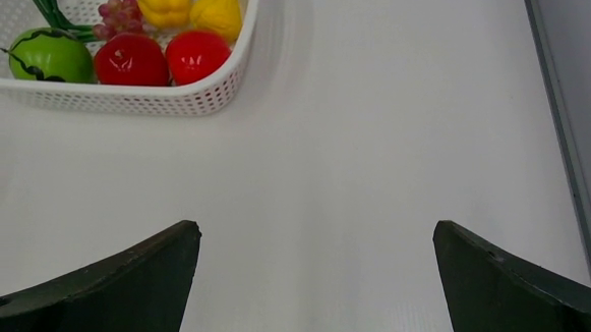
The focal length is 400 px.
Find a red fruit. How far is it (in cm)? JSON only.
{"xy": [132, 58], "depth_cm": 42.4}
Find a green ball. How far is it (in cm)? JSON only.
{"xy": [46, 53], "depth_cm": 43.5}
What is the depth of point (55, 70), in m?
0.440
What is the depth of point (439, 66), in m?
0.518
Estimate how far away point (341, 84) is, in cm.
50.8
